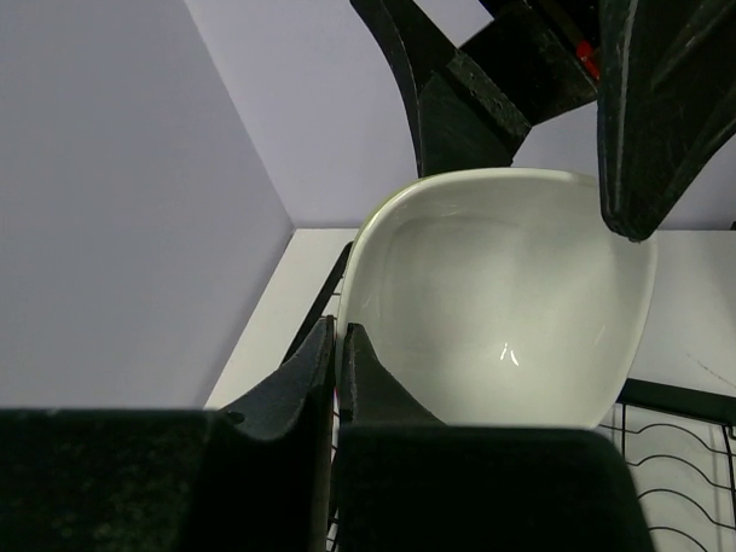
distance from camera to the spot at pixel (556, 146) in m? Answer: It's roughly 0.644m from the lens.
Find a bowl and give the pixel. Not visible? Then just say "n/a". Answer: (497, 298)
What's the length of the vector from the spot at pixel (533, 274) to the spot at pixel (178, 230) in m? Answer: About 0.564m, straight-line.
